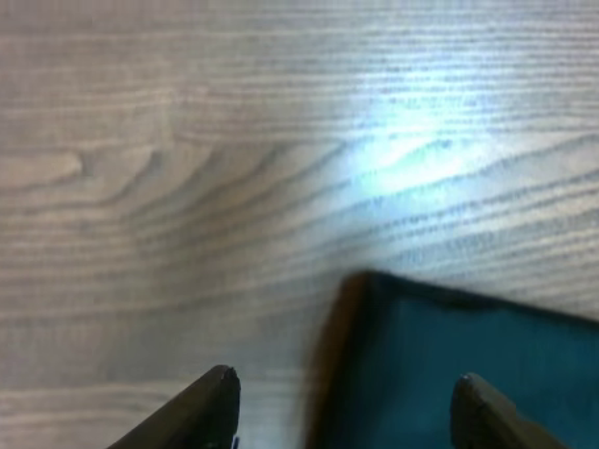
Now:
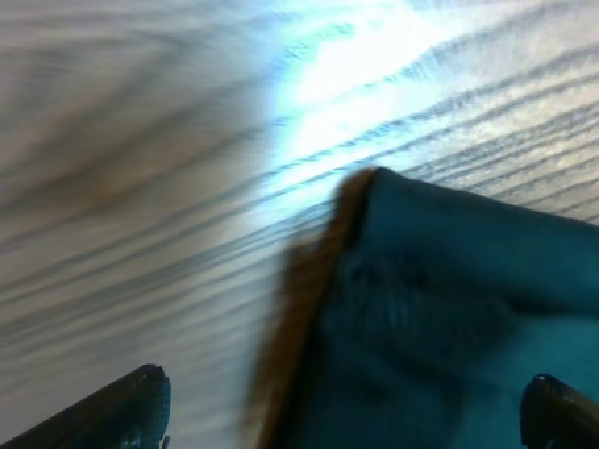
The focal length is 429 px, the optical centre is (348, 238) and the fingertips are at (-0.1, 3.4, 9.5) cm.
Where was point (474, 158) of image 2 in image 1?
[525, 232]
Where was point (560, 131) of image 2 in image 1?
[591, 221]
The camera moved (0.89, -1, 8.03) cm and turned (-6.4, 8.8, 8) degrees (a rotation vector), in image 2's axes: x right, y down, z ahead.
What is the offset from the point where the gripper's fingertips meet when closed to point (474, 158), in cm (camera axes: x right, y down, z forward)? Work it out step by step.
Same point in image 1: (525, 232)
Lens distortion: small
With the camera's turn undone = (525, 232) rotated by (6.4, -8.8, -8) degrees = (448, 166)
Parallax in x = 448 - 474 = -26 px
Pixels from centre = 448 - 348 = 100 px
Depth = (focal length · move right - pixels from centre · move ahead) / parallax = (429 · 0.89 - 100 · 8.03) / (-26) = (381.81 - 803) / (-26) = -421.19 / (-26) = 16.2 cm
Right of the camera = (x - centre x) · depth / focal length = (474 - 348) · 16.2 / 429 = 4.8 cm
Down from the camera = (y - centre y) · depth / focal length = (158 - 238) · 16.2 / 429 = -3.0 cm
From the fingertips = (right, down, depth) - fingertips = (4.8, -3.0, 16.2) - (-0.1, 3.4, 9.5) = (4.9, -6.4, 6.7) cm
Would the fingertips close on that exact spot? no
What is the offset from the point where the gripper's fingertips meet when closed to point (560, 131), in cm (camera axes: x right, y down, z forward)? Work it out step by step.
Same point in image 1: (591, 221)
Lens distortion: small
With the camera's turn undone = (591, 221) rotated by (6.4, -8.8, -8) degrees = (506, 148)
Parallax in x = 506 - 560 = -54 px
Pixels from centre = 506 - 348 = 158 px
Depth = (focal length · move right - pixels from centre · move ahead) / parallax = (429 · 0.89 - 158 · 8.03) / (-54) = (381.81 - 1268.74) / (-54) = -886.93 / (-54) = 16.4 cm
Right of the camera = (x - centre x) · depth / focal length = (560 - 348) · 16.4 / 429 = 8.1 cm
Down from the camera = (y - centre y) · depth / focal length = (131 - 238) · 16.4 / 429 = -4.1 cm
From the fingertips = (right, down, depth) - fingertips = (8.1, -4.1, 16.4) - (-0.1, 3.4, 9.5) = (8.2, -7.5, 6.9) cm
Would the fingertips close on that exact spot? no
